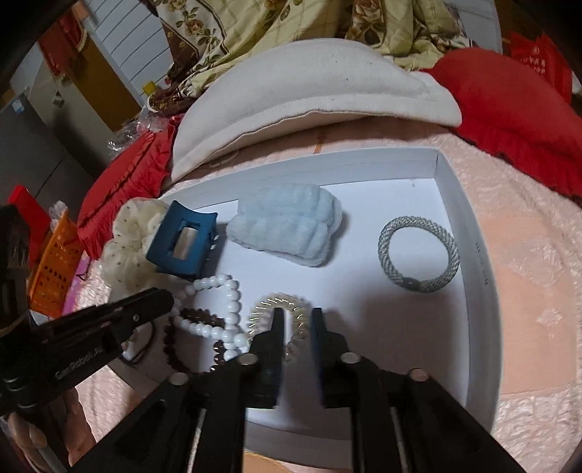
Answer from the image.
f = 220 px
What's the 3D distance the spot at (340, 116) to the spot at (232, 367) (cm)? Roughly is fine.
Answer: 23
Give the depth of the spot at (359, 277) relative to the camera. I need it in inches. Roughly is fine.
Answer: 6
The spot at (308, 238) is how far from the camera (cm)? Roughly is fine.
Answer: 13
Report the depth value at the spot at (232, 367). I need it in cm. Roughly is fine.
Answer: 7
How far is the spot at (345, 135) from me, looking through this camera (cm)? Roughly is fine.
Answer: 23
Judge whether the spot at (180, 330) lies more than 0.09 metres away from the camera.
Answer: yes
